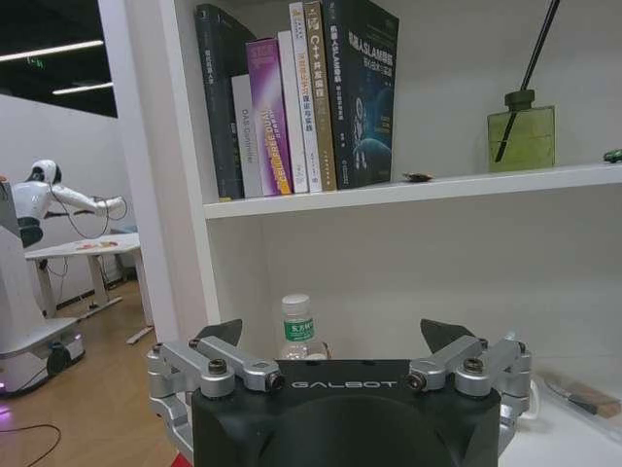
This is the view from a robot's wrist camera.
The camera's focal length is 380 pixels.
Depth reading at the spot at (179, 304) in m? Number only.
0.774
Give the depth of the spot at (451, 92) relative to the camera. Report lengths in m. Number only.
0.619
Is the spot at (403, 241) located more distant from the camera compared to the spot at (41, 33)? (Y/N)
N.
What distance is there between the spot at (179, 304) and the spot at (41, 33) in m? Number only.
5.340
